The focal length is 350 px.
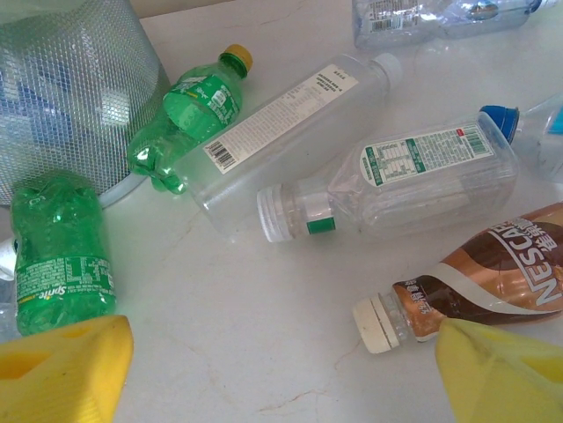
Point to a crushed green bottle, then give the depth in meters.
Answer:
(62,256), 0.235 meters

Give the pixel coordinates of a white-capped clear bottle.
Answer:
(396, 185)

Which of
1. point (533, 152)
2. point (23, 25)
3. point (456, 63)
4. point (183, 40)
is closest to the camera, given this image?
point (23, 25)

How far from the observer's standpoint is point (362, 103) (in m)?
0.27

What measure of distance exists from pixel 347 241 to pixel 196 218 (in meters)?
0.13

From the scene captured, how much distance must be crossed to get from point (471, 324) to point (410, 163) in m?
0.14

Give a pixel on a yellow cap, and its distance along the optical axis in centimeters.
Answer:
(237, 58), 33.2 centimeters

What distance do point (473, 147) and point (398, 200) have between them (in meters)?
0.06

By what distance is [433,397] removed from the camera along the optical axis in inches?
7.85

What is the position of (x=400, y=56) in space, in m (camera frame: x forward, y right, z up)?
(0.346, 0.122, 0.155)

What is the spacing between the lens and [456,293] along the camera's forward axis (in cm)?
18.5

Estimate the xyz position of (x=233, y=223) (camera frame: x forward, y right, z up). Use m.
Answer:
(0.273, -0.036, -0.009)

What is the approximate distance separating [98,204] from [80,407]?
235 mm

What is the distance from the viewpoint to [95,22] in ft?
0.79

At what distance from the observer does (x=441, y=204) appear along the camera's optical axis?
0.21 metres

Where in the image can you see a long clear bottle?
(290,123)

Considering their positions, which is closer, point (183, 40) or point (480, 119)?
point (480, 119)

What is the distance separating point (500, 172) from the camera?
20.3 cm

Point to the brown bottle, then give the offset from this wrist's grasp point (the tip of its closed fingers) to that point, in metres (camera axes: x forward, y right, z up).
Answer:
(484, 282), offset (0.086, 0.106, -0.003)

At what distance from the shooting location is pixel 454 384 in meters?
0.09

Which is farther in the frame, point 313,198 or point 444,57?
point 444,57

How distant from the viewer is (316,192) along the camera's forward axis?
23.1 cm
